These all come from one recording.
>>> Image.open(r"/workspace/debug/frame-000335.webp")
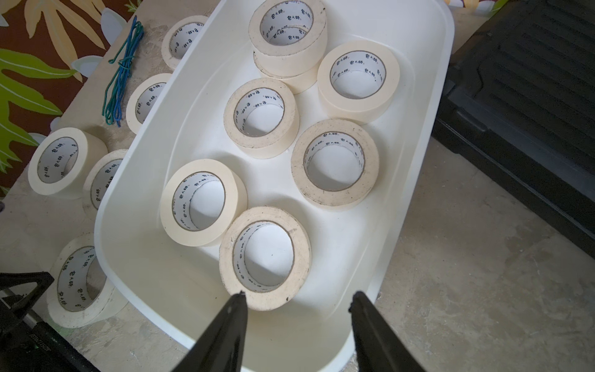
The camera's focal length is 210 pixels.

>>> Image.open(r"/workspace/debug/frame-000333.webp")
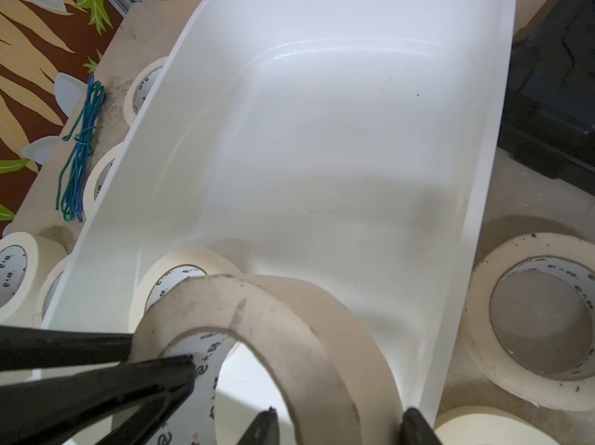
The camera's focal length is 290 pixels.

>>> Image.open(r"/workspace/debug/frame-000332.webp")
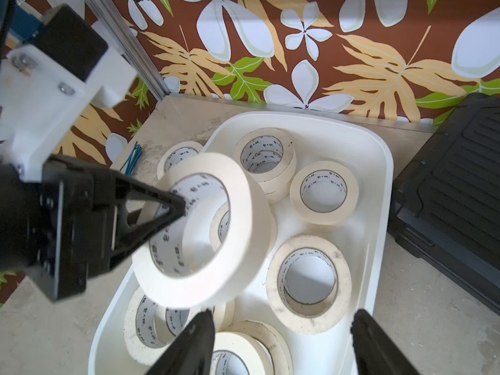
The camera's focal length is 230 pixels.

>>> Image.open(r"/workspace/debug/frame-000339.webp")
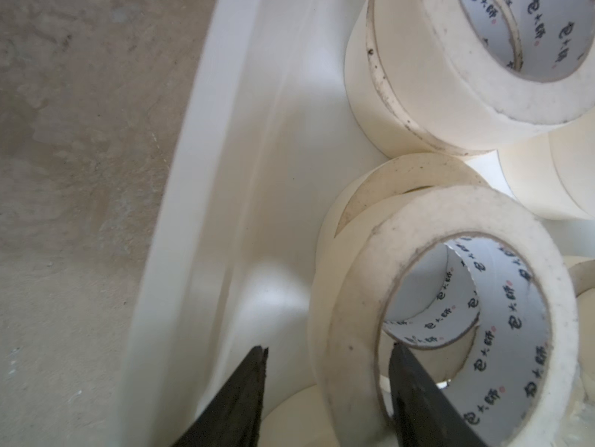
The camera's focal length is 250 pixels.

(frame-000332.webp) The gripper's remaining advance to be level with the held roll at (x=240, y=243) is 65mm.
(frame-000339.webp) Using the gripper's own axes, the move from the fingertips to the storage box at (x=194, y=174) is 32mm left, 71mm up and 7mm back.
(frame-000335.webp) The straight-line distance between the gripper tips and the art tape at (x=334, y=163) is 241mm.
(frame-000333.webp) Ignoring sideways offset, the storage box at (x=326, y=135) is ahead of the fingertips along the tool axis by 298mm.
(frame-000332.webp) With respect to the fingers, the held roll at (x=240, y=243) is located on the left.
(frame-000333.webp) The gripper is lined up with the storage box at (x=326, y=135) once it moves 13mm left and 56mm up.
